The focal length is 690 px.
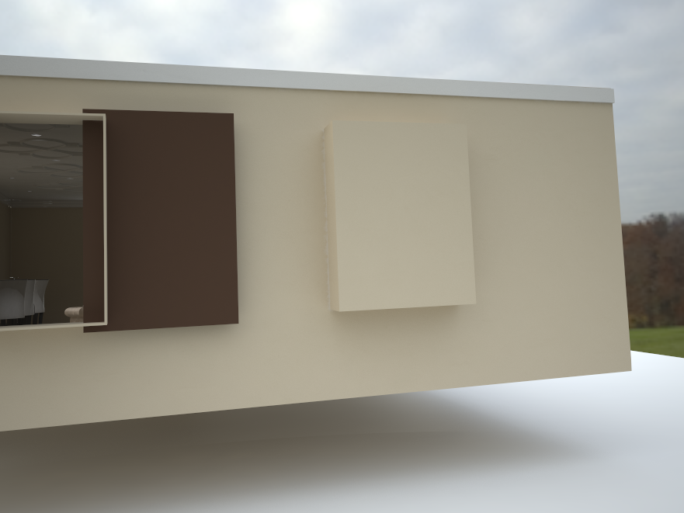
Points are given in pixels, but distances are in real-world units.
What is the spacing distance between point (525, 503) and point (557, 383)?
5.07 metres

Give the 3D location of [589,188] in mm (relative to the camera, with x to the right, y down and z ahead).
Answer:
(2097, -577, 5739)

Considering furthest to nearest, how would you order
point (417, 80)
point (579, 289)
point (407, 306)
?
point (579, 289) → point (417, 80) → point (407, 306)

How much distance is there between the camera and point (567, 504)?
15.6 feet

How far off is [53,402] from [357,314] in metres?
2.13

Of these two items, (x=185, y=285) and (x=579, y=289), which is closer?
(x=185, y=285)

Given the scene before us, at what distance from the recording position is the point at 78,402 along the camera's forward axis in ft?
15.2

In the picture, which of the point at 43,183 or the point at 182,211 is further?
the point at 43,183

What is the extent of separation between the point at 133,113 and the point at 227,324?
159 centimetres

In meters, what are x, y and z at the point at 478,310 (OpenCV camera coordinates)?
(1.08, 0.43, 5.42)

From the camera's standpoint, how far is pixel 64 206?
1253 cm

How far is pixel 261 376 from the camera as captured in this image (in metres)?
4.95

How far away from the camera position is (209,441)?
23.3 feet

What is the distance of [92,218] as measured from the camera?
4560 millimetres

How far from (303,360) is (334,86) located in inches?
80.8

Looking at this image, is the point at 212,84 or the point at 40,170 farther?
the point at 40,170

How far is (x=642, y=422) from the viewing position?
7029mm

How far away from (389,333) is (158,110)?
2332 millimetres

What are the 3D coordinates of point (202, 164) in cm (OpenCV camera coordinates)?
(-97, -64, 476)

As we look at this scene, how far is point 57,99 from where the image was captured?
4.64 meters

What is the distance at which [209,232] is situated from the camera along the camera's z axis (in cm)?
476

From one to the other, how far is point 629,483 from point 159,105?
173 inches

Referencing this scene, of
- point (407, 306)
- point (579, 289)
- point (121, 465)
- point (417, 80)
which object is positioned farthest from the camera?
point (121, 465)
